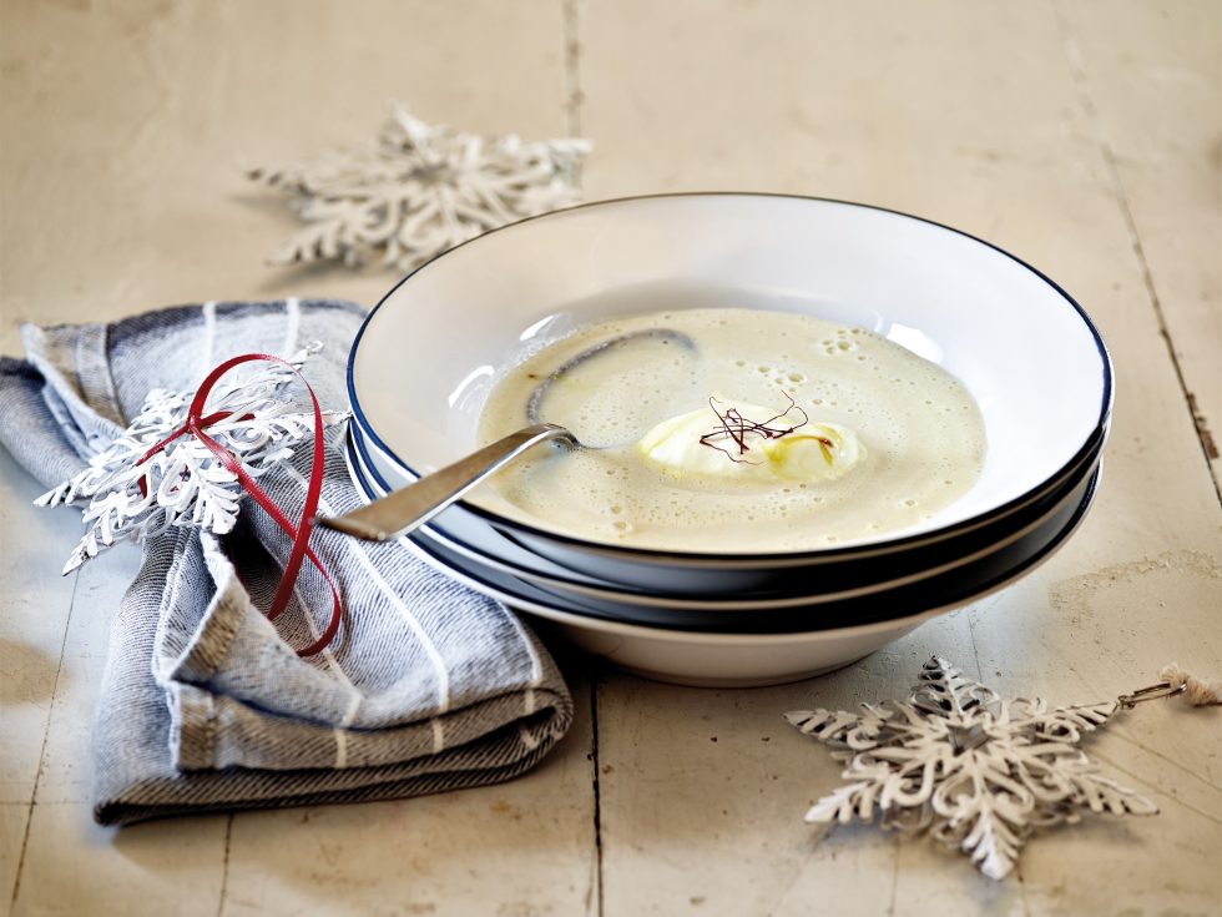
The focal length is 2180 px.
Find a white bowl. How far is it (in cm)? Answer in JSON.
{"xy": [736, 270], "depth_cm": 74.5}
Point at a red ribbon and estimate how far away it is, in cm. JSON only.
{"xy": [261, 495], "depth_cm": 65.0}
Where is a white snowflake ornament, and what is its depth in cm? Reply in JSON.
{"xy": [968, 765], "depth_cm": 58.7}
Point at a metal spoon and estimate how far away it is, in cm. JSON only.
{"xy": [479, 463], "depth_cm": 60.3}
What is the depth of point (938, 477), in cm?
63.9
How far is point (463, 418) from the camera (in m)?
0.674
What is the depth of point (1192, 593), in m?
0.677
